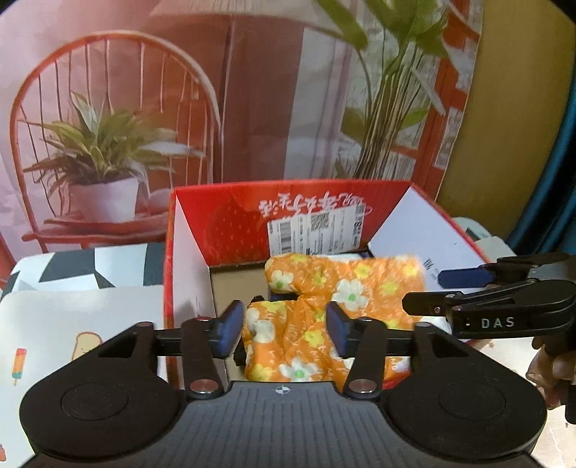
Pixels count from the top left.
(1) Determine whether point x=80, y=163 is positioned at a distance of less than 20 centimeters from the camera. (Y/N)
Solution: N
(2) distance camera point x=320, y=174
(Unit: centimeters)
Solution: Somewhere near 49.2 centimeters.
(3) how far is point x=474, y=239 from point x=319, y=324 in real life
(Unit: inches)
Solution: Best guess: 18.7 inches.
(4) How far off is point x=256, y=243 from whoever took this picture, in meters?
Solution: Somewhere near 0.319 meters.
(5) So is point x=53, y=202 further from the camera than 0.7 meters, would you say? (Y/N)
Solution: N
